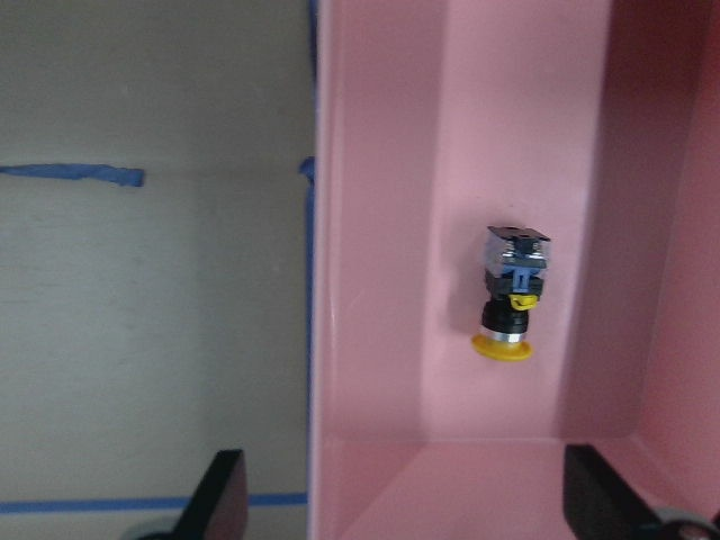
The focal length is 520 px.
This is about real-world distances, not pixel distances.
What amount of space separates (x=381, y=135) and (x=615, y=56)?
0.15 m

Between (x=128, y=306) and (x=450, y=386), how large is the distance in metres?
0.22

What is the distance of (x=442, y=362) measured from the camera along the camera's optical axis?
354mm

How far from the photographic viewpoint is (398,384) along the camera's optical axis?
0.35 metres

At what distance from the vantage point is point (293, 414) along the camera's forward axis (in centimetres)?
36.0

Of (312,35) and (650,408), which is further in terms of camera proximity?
(650,408)

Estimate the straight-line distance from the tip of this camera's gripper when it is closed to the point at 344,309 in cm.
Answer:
18.4

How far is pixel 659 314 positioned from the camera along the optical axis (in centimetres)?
35.4

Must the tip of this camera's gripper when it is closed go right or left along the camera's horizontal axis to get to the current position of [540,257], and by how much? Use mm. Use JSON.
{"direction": "right", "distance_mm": 92}

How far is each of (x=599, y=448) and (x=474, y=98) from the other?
25.9cm

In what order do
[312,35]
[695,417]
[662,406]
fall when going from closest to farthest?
[312,35] < [695,417] < [662,406]

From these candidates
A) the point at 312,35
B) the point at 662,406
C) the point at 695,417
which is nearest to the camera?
the point at 312,35

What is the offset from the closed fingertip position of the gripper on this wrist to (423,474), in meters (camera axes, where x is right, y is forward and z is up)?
(0.028, 0.176, -0.073)

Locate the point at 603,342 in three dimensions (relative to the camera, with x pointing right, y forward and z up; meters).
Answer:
(0.166, 0.358, -0.049)

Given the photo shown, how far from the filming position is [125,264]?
33.1 cm

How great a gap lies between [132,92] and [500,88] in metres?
0.22

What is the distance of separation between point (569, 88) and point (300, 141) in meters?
0.17

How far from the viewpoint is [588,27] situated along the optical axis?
0.31m

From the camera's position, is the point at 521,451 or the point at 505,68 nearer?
the point at 505,68

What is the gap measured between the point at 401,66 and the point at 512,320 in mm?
164

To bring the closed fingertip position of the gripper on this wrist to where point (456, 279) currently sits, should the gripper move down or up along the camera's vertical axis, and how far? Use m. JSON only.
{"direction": "up", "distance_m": 0.053}

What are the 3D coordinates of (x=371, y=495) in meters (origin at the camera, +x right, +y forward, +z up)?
(0.006, 0.315, -0.135)

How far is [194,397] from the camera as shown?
0.36 meters

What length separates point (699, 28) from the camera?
0.31m

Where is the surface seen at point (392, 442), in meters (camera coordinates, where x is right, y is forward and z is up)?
(0.021, 0.365, -0.119)

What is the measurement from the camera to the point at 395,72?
0.31m

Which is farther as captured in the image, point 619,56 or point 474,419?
point 474,419
